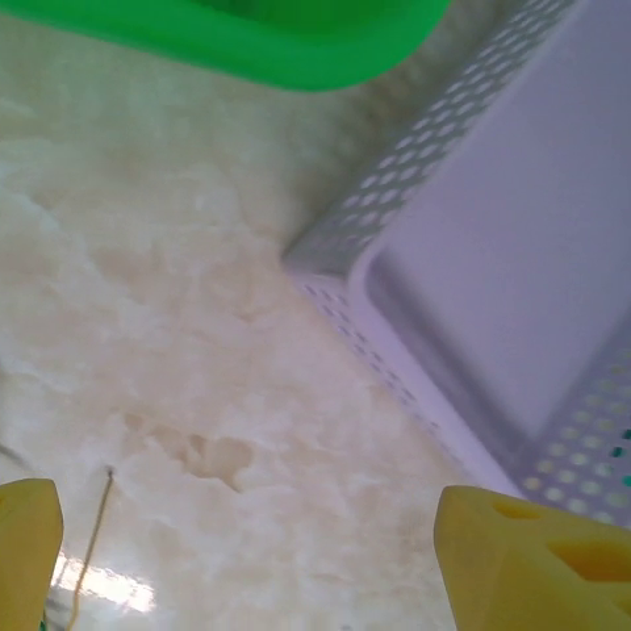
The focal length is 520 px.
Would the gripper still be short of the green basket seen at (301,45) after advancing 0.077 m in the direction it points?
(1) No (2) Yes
2
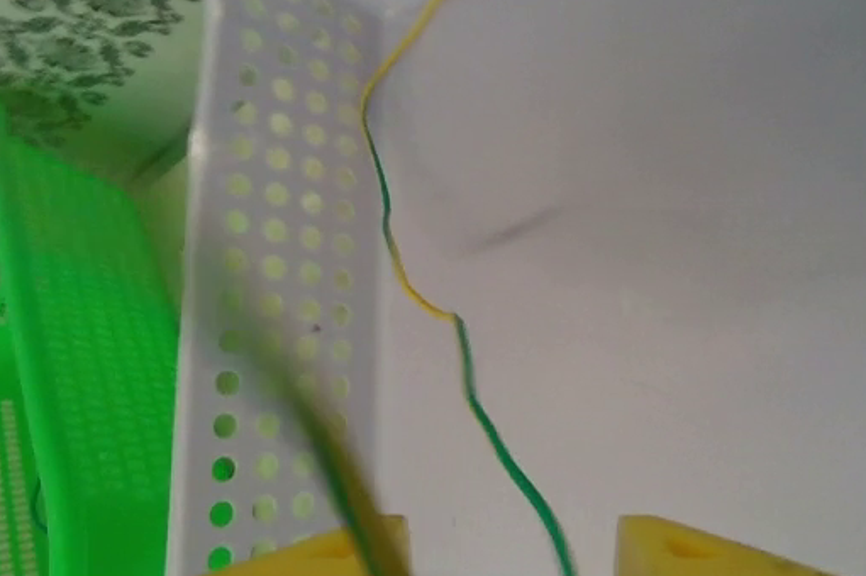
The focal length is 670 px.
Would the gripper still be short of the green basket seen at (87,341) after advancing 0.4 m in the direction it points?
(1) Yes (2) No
2
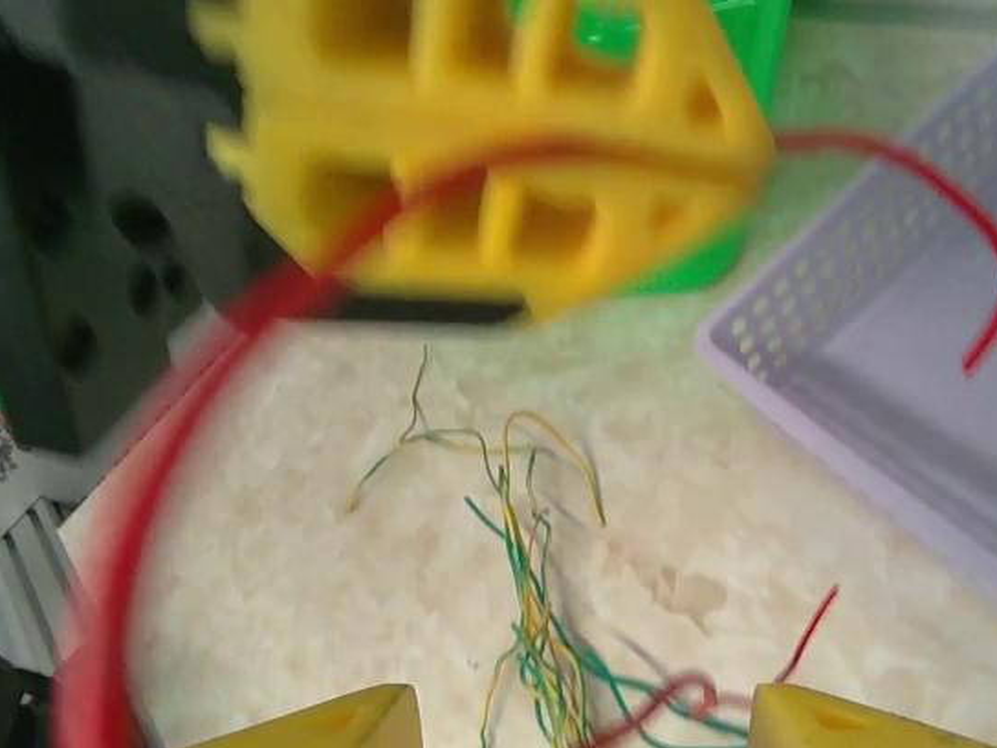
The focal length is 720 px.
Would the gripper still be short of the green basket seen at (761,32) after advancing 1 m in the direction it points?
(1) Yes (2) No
2
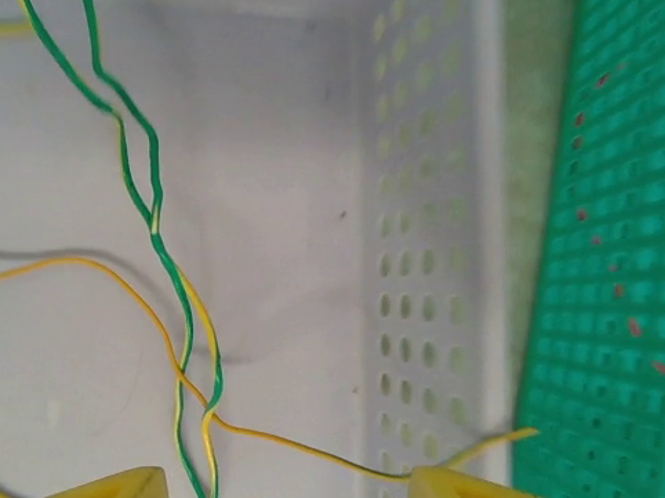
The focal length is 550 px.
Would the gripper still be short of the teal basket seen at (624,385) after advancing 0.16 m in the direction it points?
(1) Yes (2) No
2
